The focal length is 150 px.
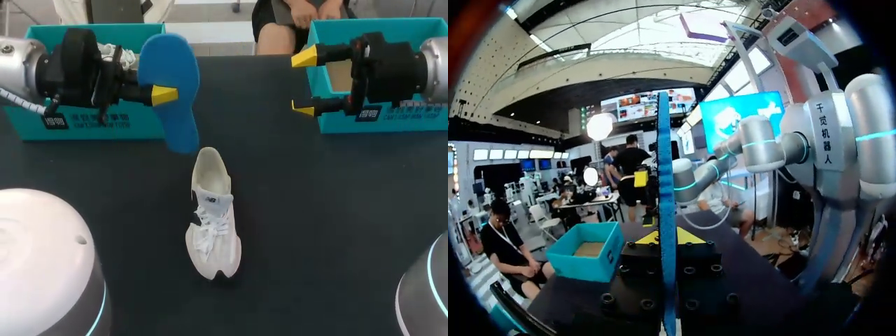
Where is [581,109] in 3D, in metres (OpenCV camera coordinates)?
(-4.283, -2.968, 5.718)

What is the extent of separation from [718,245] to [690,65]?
241.07 inches

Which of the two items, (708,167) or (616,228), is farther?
(616,228)

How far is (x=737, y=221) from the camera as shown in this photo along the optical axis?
1.339 metres

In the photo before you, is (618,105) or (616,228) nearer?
(616,228)

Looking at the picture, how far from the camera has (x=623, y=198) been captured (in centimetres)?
38.7

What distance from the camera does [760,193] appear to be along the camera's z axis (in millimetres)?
1786

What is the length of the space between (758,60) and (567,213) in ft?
15.790

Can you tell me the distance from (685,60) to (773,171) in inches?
206.91

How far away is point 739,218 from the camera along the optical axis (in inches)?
52.78

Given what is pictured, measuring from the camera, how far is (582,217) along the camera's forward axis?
3435 millimetres

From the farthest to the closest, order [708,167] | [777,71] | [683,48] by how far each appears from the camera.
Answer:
1. [683,48]
2. [777,71]
3. [708,167]

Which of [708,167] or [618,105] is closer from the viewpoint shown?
[708,167]

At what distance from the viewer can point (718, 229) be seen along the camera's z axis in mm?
810

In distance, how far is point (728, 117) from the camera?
5.082 ft

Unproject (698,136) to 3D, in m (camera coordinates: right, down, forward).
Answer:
(1.300, -1.667, 6.791)

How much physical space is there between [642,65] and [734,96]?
471.4 centimetres

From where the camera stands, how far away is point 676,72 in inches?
196.82

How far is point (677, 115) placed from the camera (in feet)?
22.781

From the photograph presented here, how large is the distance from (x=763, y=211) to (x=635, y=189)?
6.826 ft

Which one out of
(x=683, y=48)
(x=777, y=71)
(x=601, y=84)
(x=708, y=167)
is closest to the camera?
(x=708, y=167)

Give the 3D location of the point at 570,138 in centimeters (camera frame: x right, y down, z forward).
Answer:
(-498.9, -164.7, 599.8)

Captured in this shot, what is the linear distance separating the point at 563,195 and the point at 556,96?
522.7 cm
